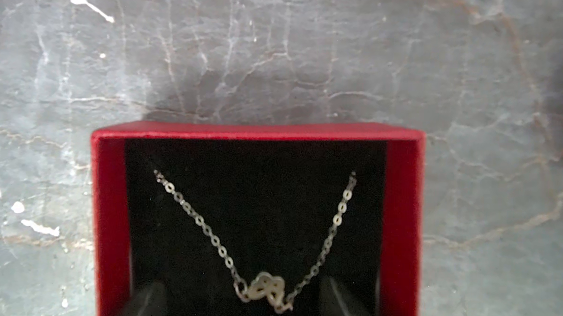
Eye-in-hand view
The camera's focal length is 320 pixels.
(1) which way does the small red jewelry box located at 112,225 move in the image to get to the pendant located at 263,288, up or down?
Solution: down
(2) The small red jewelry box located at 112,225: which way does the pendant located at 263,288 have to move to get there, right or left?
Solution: left
